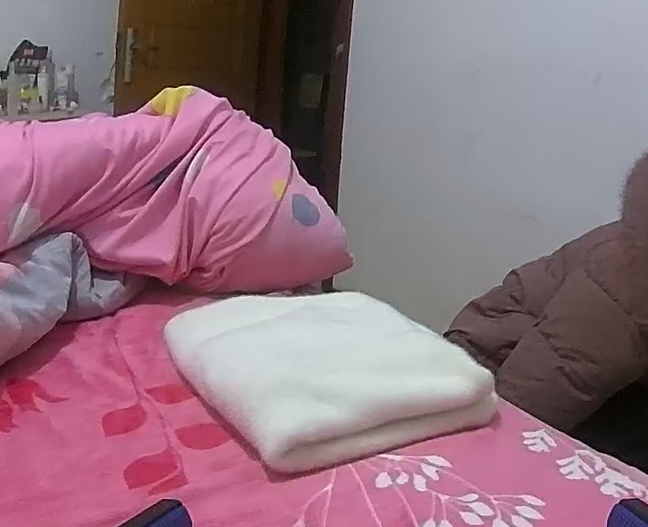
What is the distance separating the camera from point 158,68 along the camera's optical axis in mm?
2111

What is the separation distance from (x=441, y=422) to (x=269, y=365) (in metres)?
0.154

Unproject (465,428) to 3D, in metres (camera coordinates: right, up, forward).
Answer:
(0.121, -0.142, 0.542)

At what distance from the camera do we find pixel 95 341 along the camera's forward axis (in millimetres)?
698

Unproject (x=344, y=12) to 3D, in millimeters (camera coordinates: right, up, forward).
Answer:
(49, 801, 1975)

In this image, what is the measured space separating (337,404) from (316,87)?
213.6cm

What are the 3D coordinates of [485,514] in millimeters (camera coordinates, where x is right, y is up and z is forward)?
(112, -176, 426)

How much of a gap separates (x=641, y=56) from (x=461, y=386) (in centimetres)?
90.2

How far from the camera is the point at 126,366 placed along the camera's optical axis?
649 millimetres

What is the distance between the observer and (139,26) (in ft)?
6.703

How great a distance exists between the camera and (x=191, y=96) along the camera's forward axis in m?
0.867

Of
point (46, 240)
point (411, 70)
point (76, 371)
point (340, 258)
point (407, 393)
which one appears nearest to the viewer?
point (407, 393)

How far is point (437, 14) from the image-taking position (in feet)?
5.294

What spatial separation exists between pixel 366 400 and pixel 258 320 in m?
0.185

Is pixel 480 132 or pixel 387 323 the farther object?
pixel 480 132

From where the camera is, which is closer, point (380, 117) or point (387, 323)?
point (387, 323)

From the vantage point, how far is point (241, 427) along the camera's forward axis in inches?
20.28

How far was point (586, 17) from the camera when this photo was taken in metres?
1.210

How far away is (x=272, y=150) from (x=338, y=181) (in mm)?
1171

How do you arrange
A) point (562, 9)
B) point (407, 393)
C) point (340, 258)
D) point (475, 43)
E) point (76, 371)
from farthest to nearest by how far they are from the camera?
point (475, 43) > point (562, 9) > point (340, 258) > point (76, 371) > point (407, 393)

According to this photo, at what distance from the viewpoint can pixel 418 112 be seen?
67.64 inches

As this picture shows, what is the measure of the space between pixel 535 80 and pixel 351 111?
744 mm
